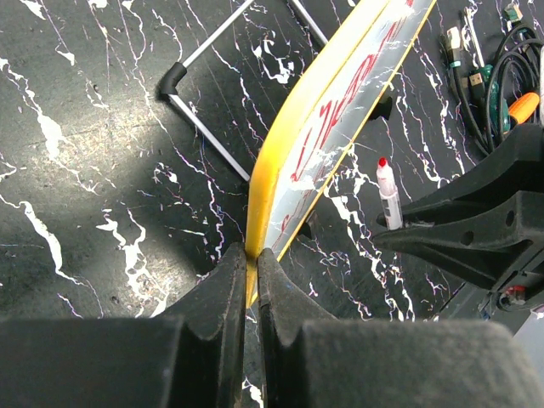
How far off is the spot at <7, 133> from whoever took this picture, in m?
0.219
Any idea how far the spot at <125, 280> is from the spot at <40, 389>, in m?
0.245
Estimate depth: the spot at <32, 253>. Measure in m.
0.225
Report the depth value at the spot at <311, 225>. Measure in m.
0.340
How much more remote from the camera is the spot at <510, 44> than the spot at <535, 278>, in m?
0.311
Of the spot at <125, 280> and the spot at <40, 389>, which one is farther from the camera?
spot at <125, 280>
